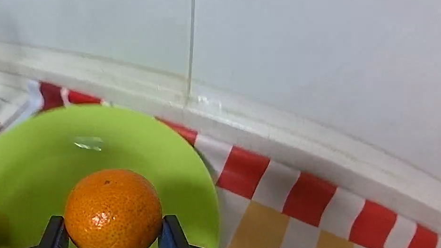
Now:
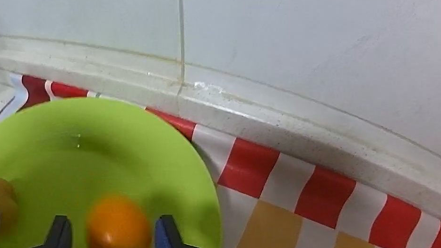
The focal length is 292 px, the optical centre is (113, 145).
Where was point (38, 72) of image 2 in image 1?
[55, 80]
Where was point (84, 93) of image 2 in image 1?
[97, 101]
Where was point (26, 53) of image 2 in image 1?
[44, 62]
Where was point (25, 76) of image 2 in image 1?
[42, 83]
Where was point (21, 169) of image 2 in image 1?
[38, 167]
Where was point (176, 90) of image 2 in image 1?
[182, 103]
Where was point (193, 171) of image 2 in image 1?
[194, 172]
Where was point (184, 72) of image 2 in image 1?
[190, 87]
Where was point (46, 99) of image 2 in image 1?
[61, 105]
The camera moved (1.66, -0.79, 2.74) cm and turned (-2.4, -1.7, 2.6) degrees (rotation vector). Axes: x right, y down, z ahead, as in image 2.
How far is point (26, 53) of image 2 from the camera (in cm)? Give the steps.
Match in image 1: (44, 62)
Lens distortion: too large to triangulate
Depth by eye ~ 27.4 cm
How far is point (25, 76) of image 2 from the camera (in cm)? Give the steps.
Match in image 1: (42, 83)
Lens distortion: too large to triangulate
Depth by eye ~ 27.9 cm
